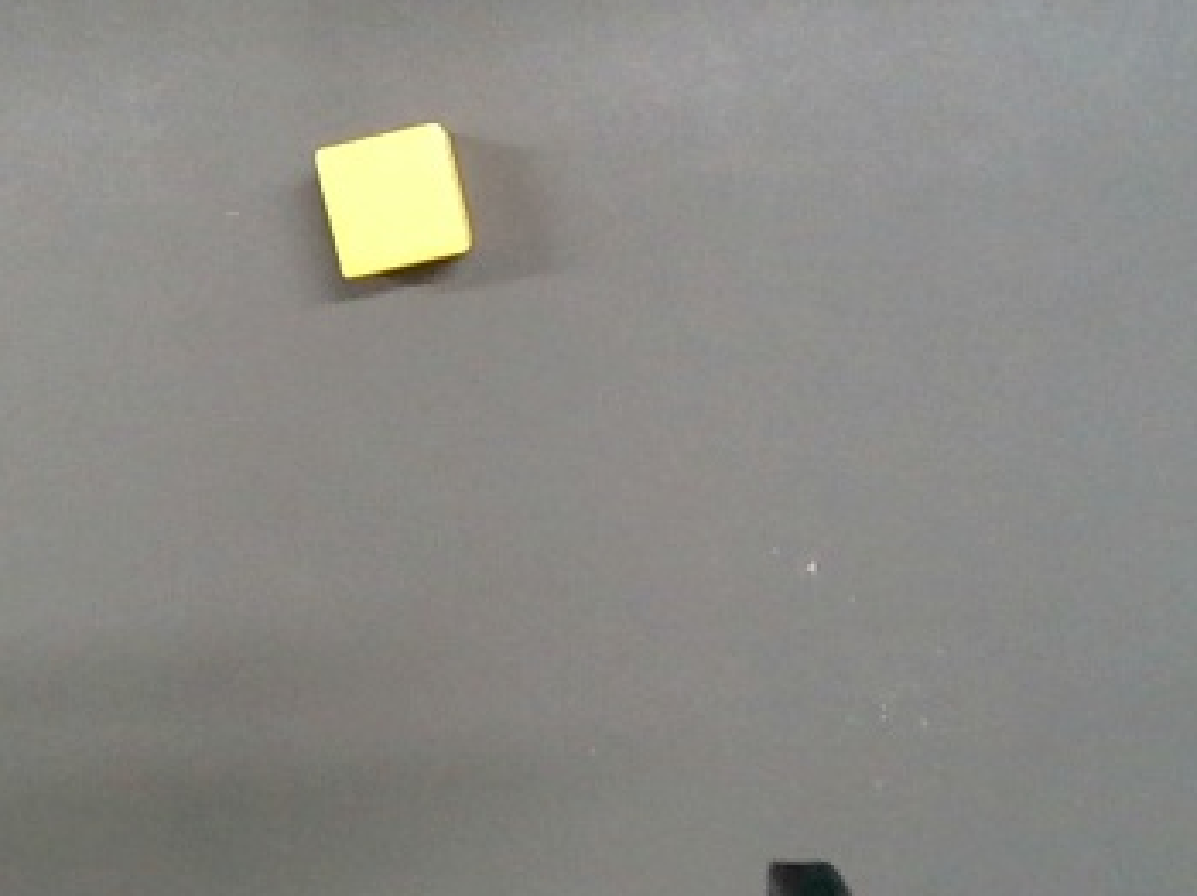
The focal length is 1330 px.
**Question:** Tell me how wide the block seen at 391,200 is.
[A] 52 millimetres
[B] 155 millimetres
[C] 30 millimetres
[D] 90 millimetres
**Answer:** A

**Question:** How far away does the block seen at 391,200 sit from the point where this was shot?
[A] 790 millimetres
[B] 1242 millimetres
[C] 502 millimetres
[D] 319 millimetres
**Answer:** C

